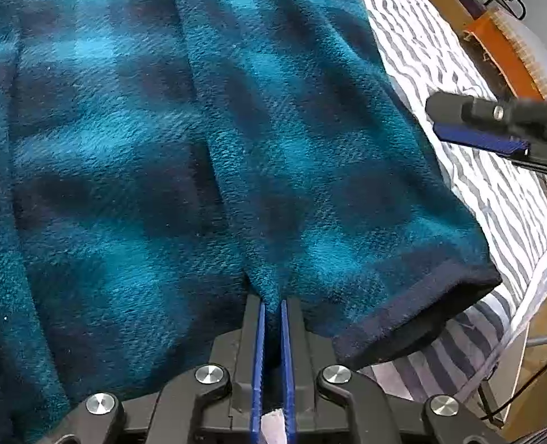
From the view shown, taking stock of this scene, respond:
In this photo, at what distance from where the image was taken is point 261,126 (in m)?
0.15

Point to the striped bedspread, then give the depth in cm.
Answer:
(455,47), 35.2 cm

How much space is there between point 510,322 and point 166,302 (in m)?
0.26

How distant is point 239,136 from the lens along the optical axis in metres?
0.14

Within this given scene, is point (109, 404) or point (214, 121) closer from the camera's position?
point (109, 404)

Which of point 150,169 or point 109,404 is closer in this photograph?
point 109,404

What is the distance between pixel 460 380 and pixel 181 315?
0.18 meters

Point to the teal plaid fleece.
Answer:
(133, 98)

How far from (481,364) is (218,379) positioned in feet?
0.66

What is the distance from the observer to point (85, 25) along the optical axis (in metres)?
0.14

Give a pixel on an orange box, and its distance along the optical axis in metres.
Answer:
[505,52], 1.248 metres

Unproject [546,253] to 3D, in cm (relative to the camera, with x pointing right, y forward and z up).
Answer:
(30.8, 29.9, -3.7)

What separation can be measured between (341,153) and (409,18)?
0.27m

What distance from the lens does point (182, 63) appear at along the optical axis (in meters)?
0.15

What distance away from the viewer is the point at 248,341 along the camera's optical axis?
94mm

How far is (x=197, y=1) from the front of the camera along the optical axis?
16.2 centimetres

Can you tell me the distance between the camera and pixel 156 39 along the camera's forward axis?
14.7 centimetres

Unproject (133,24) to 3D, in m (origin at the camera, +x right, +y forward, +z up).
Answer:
(-0.071, 0.146, 0.102)

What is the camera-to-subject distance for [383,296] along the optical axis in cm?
14.2

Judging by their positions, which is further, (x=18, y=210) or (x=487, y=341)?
(x=487, y=341)
